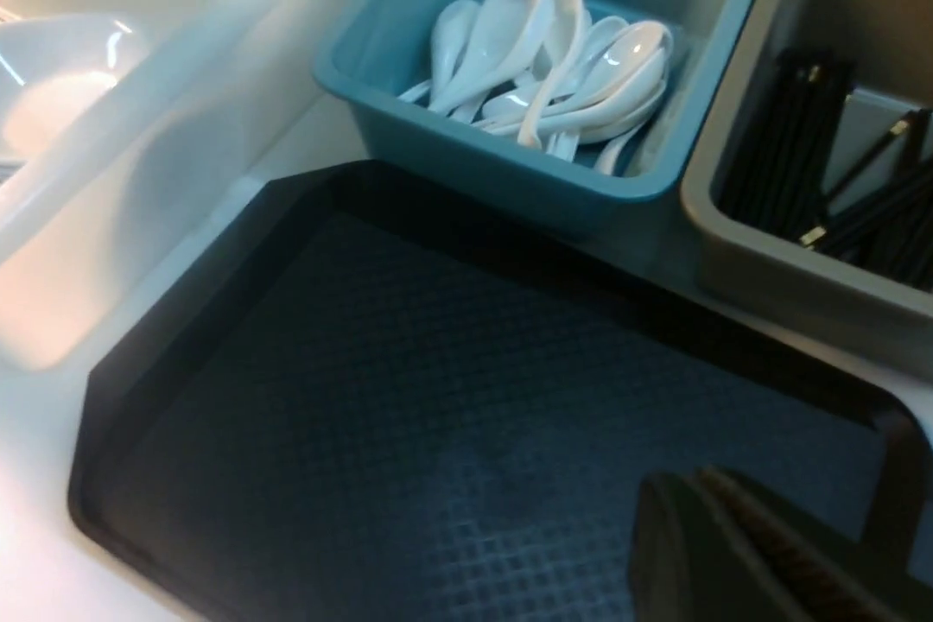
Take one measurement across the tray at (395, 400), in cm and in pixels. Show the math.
Actual size ~ 45.4 cm
Edge pixels: (88, 392), (880, 389)
Size in the image = sqrt((880 - 88)**2 + (392 - 389)**2) = 792 px
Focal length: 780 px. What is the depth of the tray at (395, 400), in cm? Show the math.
Distance from the camera = focal length * actual size / size in the image = 780 * 45.4 / 792 = 44.7 cm
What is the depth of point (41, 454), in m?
0.435
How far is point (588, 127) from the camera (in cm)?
53.5
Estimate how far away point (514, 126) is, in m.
0.529
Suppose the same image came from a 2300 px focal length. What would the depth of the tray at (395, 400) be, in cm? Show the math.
Distance from the camera = focal length * actual size / size in the image = 2300 * 45.4 / 792 = 131.8 cm
